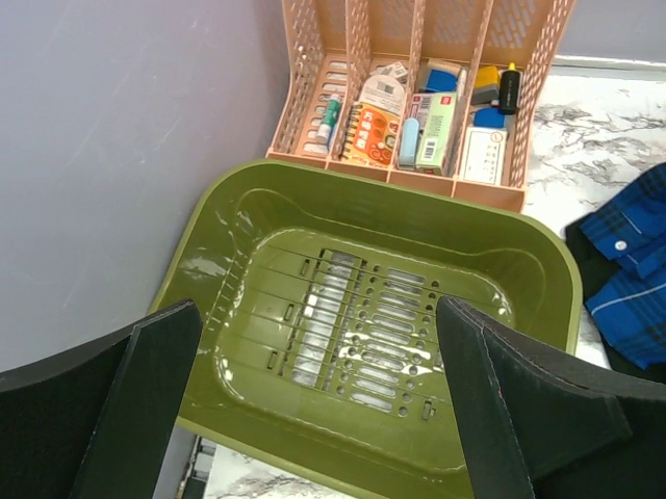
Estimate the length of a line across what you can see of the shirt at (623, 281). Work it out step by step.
Physical span ≈ 20.1 cm
Edge pixels: (623, 189), (623, 353)
Apparent span = 353 - 189 = 164 px
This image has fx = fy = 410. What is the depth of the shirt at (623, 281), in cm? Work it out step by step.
Distance from the camera = focal length * physical span / apparent span = 410 * 20.1 / 164 = 50.2 cm
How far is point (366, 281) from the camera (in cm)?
53.5
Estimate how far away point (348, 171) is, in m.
0.53
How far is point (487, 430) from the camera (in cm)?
10.1
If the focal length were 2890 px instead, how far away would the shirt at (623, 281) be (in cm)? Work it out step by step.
Distance from the camera = focal length * physical span / apparent span = 2890 * 20.1 / 164 = 354.2 cm
